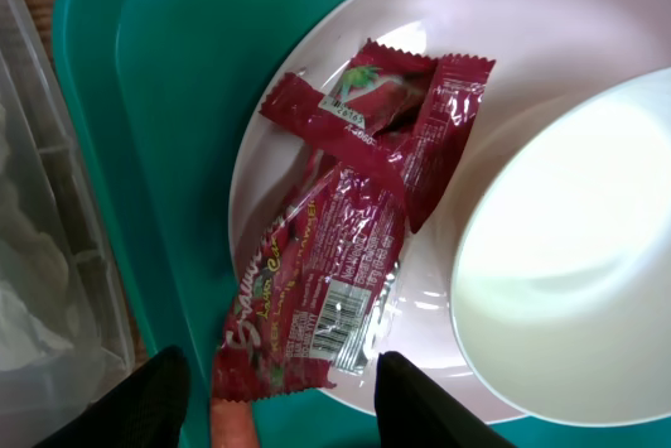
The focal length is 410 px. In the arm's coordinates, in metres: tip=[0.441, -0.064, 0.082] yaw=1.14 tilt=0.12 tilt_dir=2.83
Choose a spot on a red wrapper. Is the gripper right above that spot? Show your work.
Red wrapper: at (331, 244)
Spot straight below the gripper: (283, 275)
Gap right in the image ≈ 0.018 m
Gap up in the image ≈ 0.007 m
Image right, in the arm's axes = (cos(yaw), sin(yaw)) = (cos(1.14), sin(1.14)) = (0.418, 0.909)
Image up, in the arm's axes = (-sin(yaw), cos(yaw)) = (-0.909, 0.418)
Move = gap right · image right + gap up · image up = 0.018 · (0.418, 0.909) + 0.007 · (-0.909, 0.418) = (0.001, 0.019) m
New position = tip + move = (0.441, -0.064) + (0.001, 0.019) = (0.442, -0.045) m
Length of the move = √(0.001² + 0.019²) = 0.019 m
Lined up (within 0.02 m)? 0.019 < 0.02, so yes
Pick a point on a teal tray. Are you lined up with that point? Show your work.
Teal tray: at (169, 57)
Spot straight below the gripper: (283, 275)
Gap right in the image ≈ -0.042 m
Gap up in the image ≈ 0.071 m
Image right, in the arm's axes = (cos(yaw), sin(yaw)) = (cos(1.14), sin(1.14)) = (0.418, 0.909)
Image up, in the arm's axes = (-sin(yaw), cos(yaw)) = (-0.909, 0.418)
Move = gap right · image right + gap up · image up = -0.042 · (0.418, 0.909) + 0.071 · (-0.909, 0.418) = (-0.082, -0.009) m
New position = tip + move = (0.441, -0.064) + (-0.082, -0.009) = (0.359, -0.073) m
Length of the move = √((-0.082)² + (-0.009)²) = 0.082 m
Lined up (within 0.02 m)? 0.082 ≥ 0.02, so no
